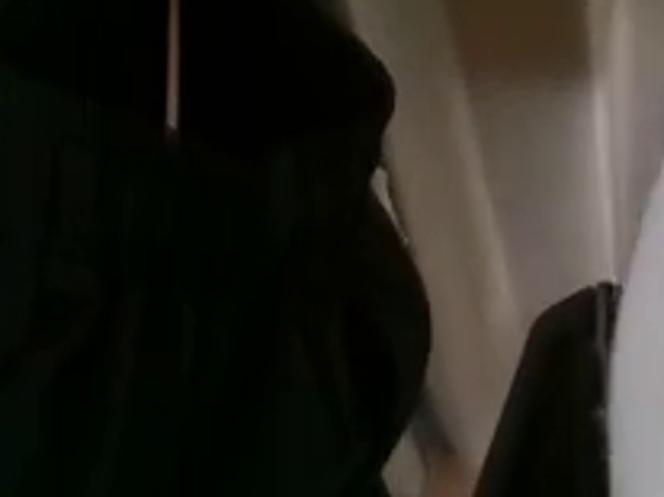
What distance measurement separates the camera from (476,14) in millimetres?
713

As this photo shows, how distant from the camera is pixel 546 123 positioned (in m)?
0.814

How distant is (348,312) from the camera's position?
343mm

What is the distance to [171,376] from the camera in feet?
0.945

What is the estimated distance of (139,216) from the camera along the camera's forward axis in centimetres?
28.4

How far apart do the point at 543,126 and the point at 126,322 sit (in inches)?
23.30

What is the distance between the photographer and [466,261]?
3.046ft

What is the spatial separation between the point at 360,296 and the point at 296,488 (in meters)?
0.072

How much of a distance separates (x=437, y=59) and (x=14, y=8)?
42.1cm

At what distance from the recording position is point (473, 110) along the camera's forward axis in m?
0.795

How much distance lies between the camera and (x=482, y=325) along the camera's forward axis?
3.450 feet

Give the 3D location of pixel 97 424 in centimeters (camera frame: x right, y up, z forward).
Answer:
(-5.5, -4.4, 27.0)

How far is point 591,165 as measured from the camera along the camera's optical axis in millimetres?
873

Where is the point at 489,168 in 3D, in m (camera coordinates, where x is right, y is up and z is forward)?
(0.130, 0.066, 0.855)

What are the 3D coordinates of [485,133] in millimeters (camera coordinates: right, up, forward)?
(121, 90, 817)
